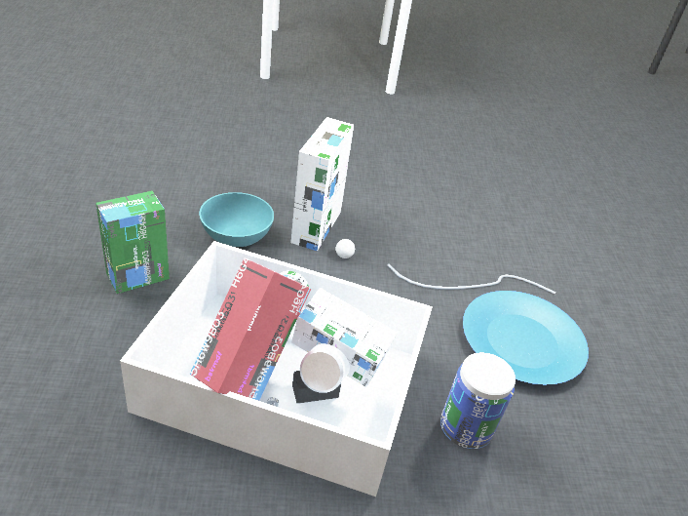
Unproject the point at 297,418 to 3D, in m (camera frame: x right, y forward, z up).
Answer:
(-0.063, 0.884, -0.221)

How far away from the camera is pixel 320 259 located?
1.33 m

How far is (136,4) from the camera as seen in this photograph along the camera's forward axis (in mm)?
2244

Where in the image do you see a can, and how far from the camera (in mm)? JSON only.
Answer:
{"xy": [324, 368], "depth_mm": 937}

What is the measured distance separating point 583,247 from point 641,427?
503 mm

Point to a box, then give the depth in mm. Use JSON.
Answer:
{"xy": [133, 241], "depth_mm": 1137}

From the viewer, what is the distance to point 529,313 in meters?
1.28

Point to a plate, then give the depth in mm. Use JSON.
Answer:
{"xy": [526, 336], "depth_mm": 1232}

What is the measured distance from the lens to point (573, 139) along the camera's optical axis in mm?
1896

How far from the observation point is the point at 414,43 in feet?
7.58

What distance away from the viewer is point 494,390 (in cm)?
94.0

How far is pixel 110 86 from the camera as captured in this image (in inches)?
70.09

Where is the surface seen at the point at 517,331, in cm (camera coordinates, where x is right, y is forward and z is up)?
(33.6, 123.9, -14.2)

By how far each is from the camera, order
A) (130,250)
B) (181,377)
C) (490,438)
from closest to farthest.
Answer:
(181,377) → (490,438) → (130,250)

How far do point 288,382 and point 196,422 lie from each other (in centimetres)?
17.6

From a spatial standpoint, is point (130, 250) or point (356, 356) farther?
point (130, 250)

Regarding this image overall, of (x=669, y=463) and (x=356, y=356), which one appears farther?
(x=669, y=463)

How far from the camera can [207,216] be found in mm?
1344

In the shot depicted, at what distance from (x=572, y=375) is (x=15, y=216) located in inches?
44.25

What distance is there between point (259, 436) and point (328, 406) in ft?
0.50
